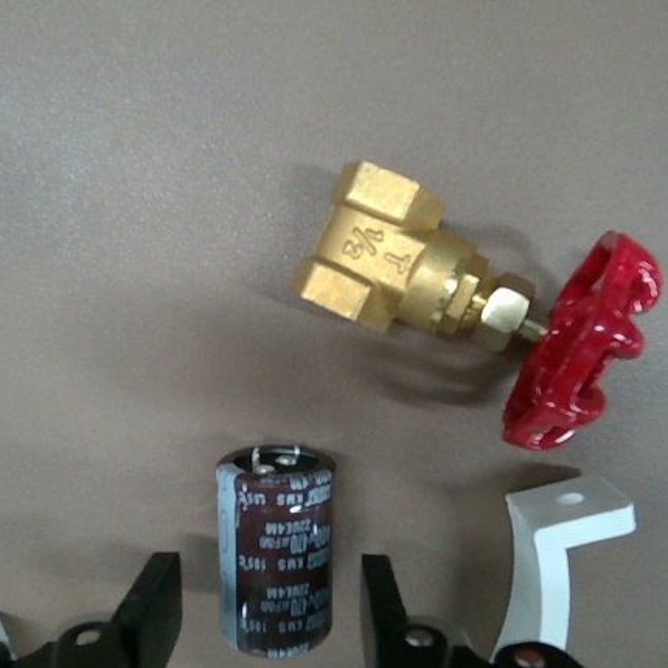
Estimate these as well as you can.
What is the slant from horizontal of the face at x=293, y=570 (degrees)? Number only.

19

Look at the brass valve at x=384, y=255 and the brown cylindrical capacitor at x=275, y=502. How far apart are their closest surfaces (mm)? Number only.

36

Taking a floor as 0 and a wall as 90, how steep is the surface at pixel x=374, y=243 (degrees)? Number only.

14

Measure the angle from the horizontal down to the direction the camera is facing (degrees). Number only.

84

